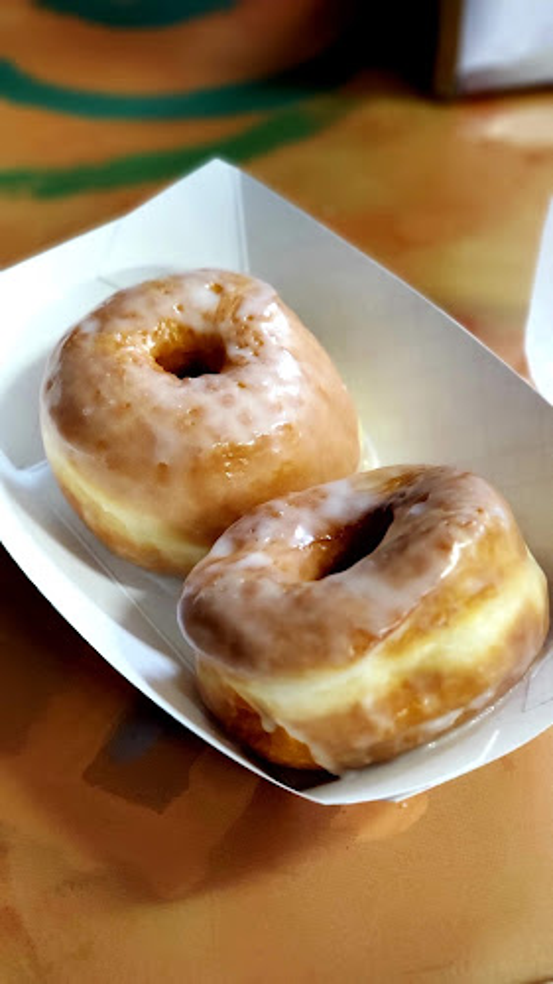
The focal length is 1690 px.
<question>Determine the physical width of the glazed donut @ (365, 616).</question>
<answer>The width of the glazed donut @ (365, 616) is 8.6 centimetres.</answer>
